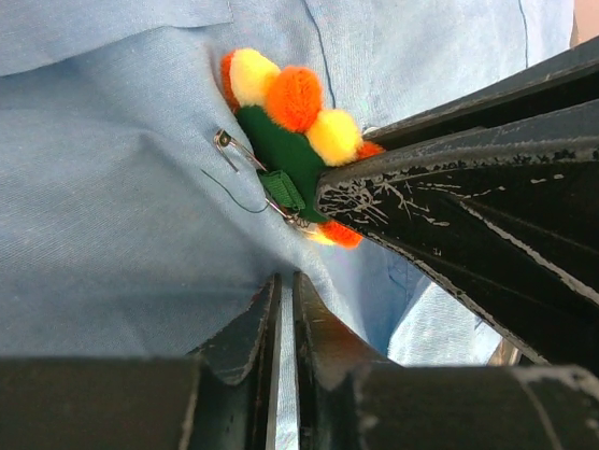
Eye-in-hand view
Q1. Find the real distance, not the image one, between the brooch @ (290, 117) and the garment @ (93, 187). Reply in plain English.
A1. Close to 2.1 inches.

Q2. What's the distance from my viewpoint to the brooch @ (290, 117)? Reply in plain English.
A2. I'd estimate 4.1 inches.

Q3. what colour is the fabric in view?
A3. Light blue

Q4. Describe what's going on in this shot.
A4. A worn black gripper jaw reaches in from the right and touches or holds a small fuzzy pom-pom decoration with a safety pin on it. The decoration rests against some blue cloth with visible seams. More dark gripper parts show along the bottom edge.

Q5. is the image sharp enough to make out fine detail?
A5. Yes, mostly; the scratches on the black jaw and a loose thread are visible, though the dark parts at the bottom look softer.

